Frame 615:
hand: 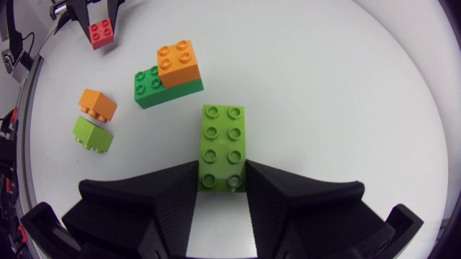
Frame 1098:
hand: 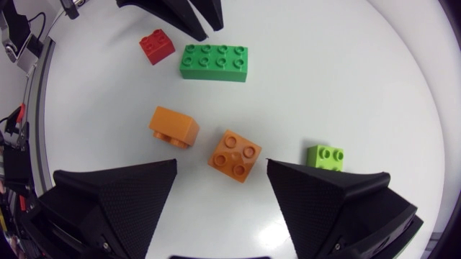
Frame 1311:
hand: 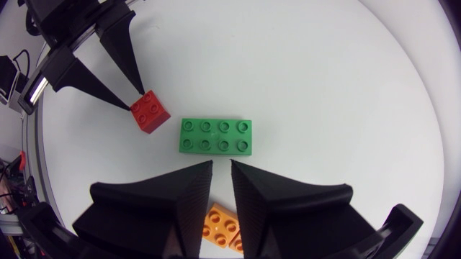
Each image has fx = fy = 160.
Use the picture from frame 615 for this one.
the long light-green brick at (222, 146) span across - 32 mm
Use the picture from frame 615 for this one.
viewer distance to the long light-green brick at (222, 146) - 115 mm
